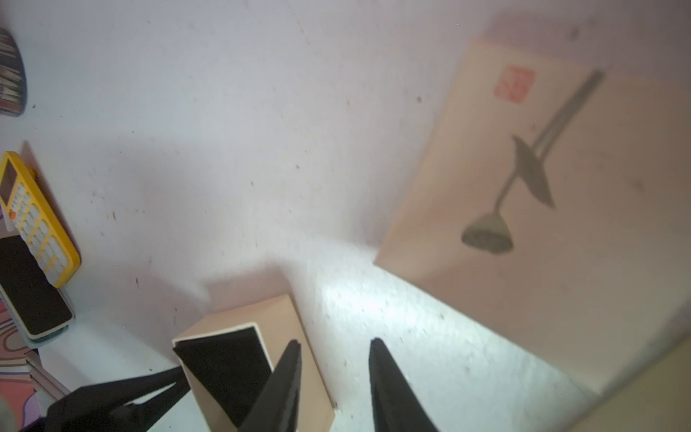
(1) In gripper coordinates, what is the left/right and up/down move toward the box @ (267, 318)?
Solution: Left by 41 millimetres; down by 26 millimetres
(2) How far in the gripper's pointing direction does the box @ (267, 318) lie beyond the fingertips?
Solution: 39 millimetres
